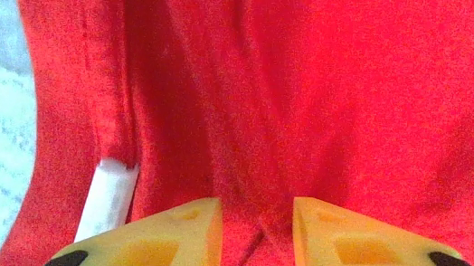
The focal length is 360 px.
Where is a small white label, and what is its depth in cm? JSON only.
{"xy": [108, 196], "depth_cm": 9.3}
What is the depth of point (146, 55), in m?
0.09
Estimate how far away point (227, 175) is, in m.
0.09
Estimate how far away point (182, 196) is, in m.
0.09
